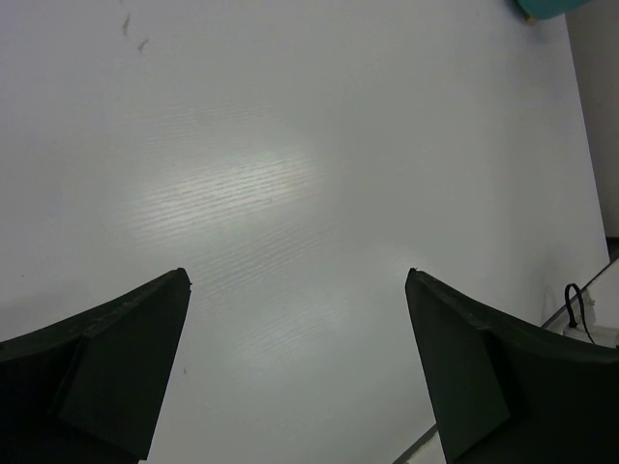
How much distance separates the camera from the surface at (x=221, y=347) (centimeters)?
~32 centimeters
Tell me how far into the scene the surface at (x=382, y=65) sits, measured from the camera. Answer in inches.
~17 inches
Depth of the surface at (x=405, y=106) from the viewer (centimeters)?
~45 centimeters
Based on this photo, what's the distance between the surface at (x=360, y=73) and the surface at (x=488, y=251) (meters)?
~0.30 meters
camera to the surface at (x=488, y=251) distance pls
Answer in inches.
~21 inches
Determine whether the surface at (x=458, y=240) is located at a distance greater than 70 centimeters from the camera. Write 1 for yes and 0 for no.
0
